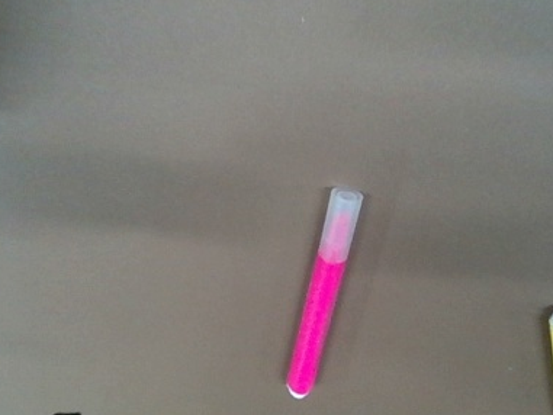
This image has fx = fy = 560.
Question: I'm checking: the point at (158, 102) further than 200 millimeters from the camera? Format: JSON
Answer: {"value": true}

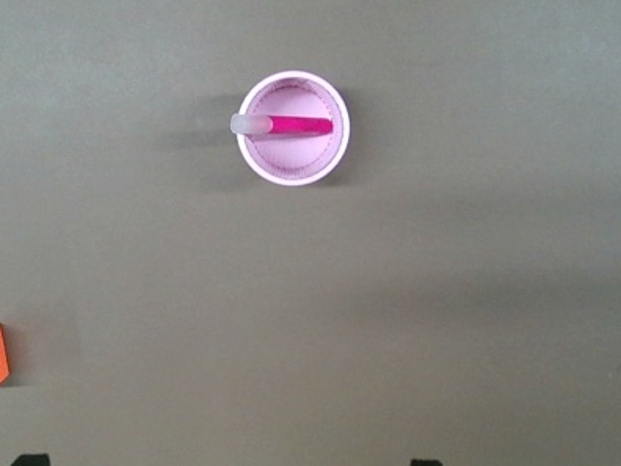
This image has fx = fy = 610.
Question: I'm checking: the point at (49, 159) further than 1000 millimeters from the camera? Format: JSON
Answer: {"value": false}

